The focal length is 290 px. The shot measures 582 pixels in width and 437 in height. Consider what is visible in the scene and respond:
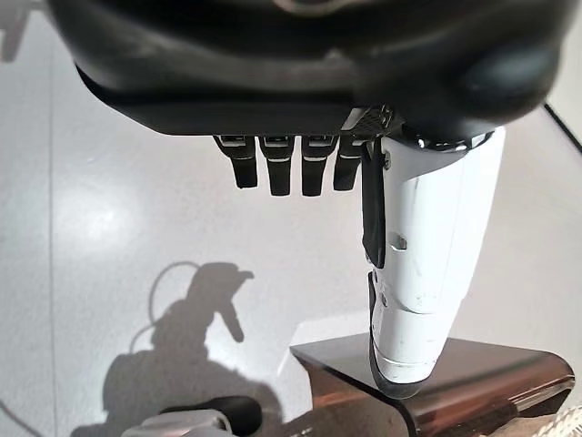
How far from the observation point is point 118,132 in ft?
2.017

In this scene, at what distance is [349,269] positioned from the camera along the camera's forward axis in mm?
645

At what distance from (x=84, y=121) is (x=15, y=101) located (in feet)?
0.425

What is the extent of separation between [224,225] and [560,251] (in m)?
0.853

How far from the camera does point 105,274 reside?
52.2 cm

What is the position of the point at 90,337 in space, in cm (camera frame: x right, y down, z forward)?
(-33.9, 20.0, 48.6)

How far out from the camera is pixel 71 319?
48.7 cm

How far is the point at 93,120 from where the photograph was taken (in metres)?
0.610

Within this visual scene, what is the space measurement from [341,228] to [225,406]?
0.403 meters

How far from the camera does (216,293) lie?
22.02 inches

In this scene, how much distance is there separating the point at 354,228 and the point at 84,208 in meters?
0.543

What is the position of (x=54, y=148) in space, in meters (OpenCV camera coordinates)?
(-0.472, -0.128, 0.574)

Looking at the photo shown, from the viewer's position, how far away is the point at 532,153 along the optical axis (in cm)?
86.2

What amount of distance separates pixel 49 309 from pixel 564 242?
1.154 metres

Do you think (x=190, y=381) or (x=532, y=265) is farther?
(x=532, y=265)

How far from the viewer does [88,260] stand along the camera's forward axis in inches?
20.57

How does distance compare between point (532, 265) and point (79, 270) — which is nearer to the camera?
point (79, 270)

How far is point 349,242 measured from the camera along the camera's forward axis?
0.666 metres

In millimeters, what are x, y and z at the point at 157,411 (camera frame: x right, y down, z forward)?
(-225, 314, 476)

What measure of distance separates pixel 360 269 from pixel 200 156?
1.401 feet
